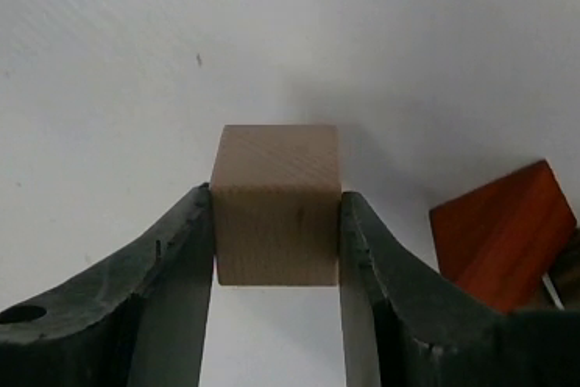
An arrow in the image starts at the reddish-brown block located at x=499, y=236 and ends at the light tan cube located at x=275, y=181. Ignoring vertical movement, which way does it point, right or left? left
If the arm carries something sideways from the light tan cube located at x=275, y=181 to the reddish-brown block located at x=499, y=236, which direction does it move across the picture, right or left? right
